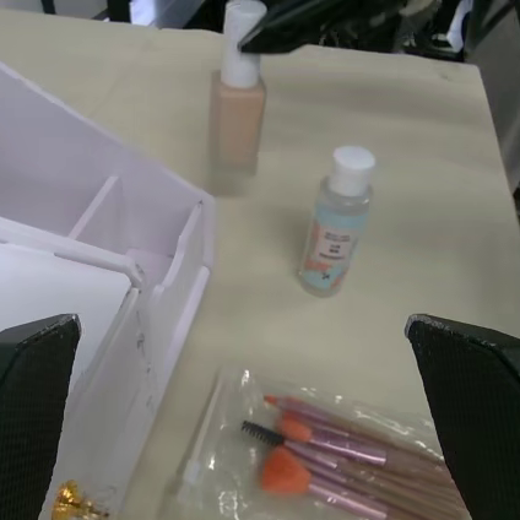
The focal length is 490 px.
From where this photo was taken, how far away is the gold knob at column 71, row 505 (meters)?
Approx. 0.155m
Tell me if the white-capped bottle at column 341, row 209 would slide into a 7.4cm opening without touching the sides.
Yes
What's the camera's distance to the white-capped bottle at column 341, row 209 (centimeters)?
Approx. 28.2cm
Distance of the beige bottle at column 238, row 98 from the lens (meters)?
Approx. 0.321m
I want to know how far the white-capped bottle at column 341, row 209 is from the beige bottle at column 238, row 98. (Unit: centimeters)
Approx. 10.6cm
